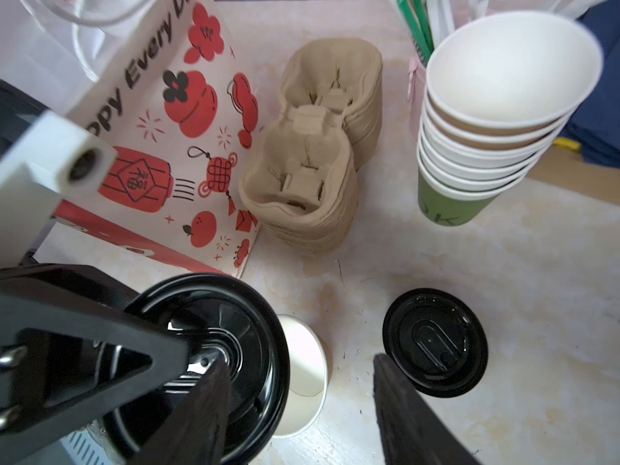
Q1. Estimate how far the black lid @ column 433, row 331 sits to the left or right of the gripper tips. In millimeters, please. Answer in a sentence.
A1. The sideways correction needed to align the end effector with the black lid @ column 433, row 331 is 133 mm right.

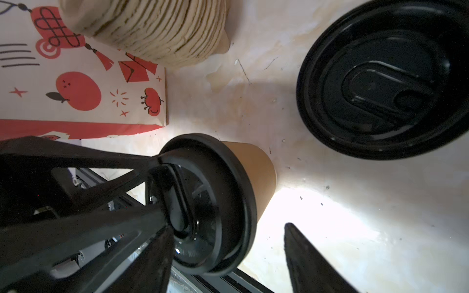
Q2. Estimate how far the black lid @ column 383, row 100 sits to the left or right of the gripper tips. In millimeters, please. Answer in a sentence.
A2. The sideways correction needed to align the end effector with the black lid @ column 383, row 100 is 102 mm right.

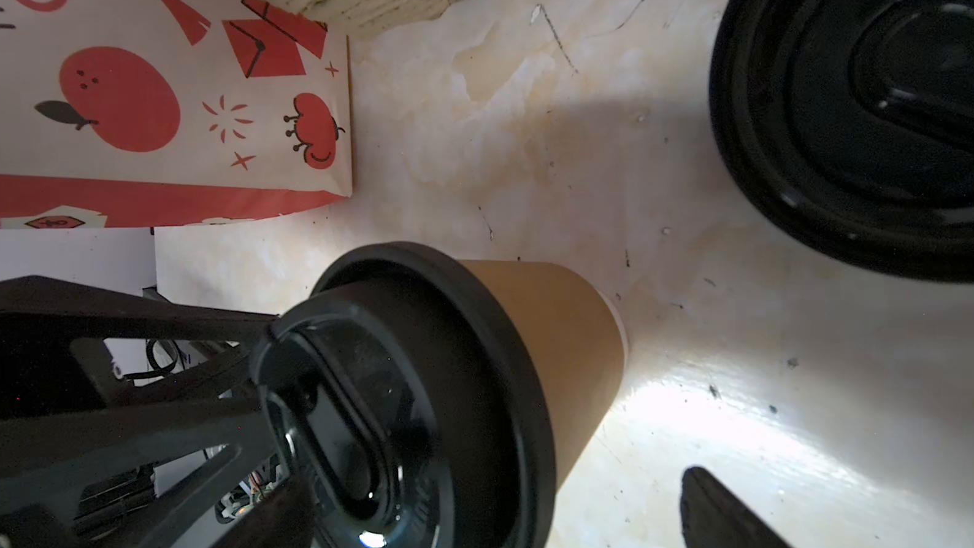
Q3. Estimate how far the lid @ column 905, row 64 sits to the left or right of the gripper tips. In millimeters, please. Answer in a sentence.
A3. The sideways correction needed to align the end effector with the lid @ column 905, row 64 is 95 mm right.

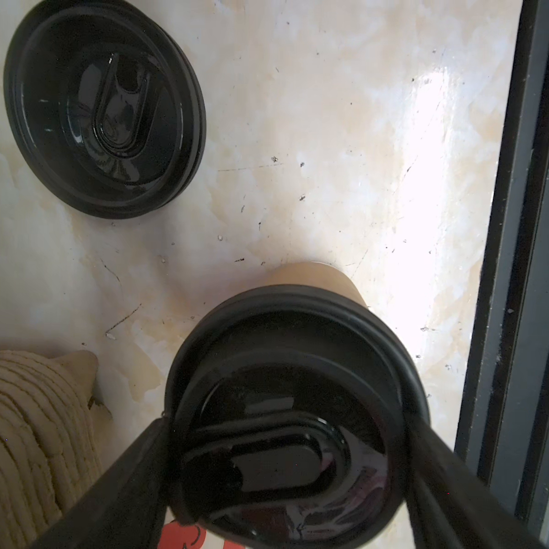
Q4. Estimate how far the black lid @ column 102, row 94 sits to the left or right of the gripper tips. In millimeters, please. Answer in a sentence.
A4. The sideways correction needed to align the end effector with the black lid @ column 102, row 94 is 91 mm left.

